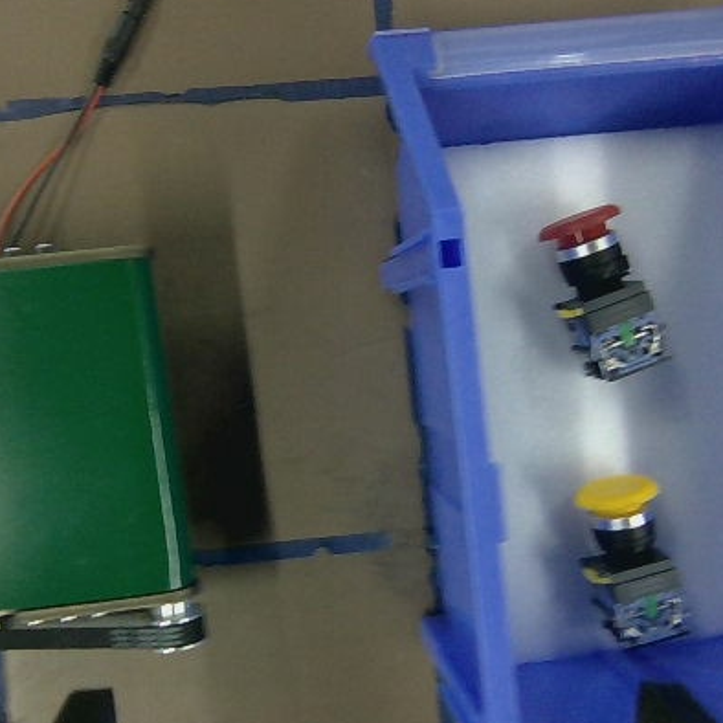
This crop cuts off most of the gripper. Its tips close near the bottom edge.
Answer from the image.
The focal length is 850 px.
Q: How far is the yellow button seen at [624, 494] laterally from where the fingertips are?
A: 13.6 centimeters right
